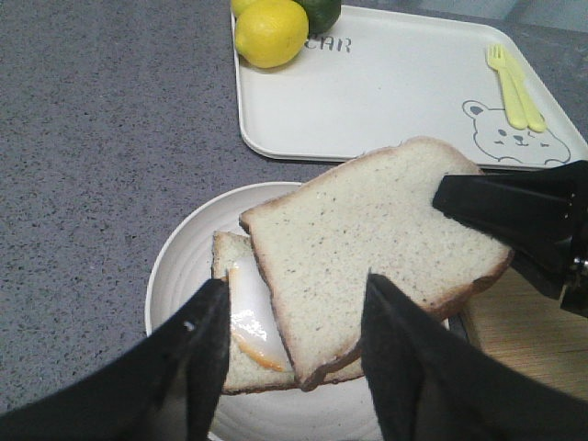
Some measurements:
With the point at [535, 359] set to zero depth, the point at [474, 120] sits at 18.0 cm.
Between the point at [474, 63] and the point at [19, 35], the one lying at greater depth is the point at [474, 63].
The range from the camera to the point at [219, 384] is 10.4 cm.
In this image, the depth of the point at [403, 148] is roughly 28.4 cm.
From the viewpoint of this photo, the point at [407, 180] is 27.0 cm away.
